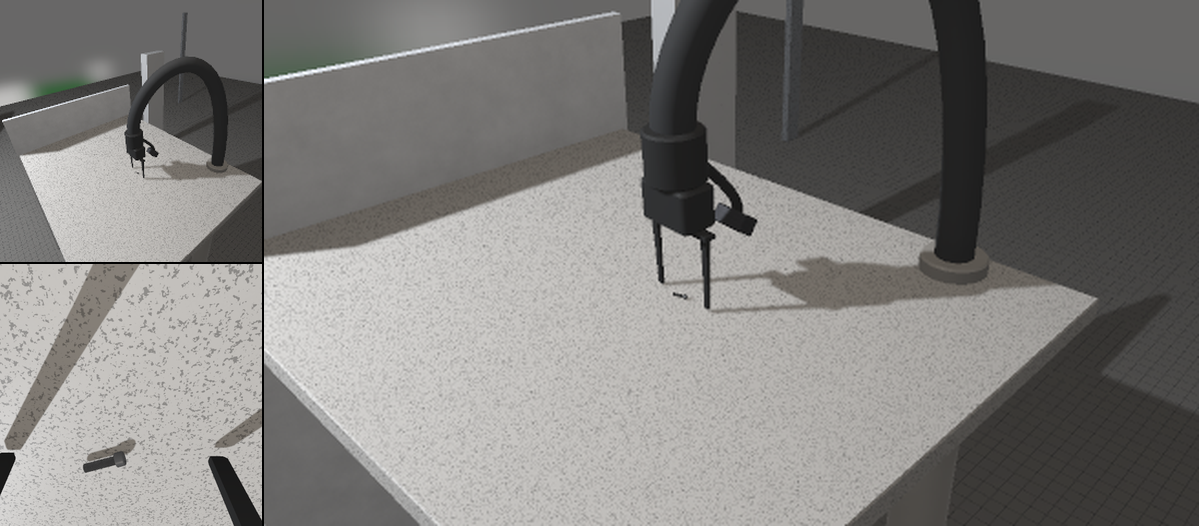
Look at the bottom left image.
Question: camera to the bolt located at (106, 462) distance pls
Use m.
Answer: About 0.096 m.

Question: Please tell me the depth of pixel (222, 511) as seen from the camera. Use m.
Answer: About 0.132 m.

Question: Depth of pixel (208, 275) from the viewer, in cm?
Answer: About 6.2 cm.

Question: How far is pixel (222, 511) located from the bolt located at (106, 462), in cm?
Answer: About 7.9 cm.

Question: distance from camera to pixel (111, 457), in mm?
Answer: About 98 mm.

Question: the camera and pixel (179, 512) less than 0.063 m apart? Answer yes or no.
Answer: No.

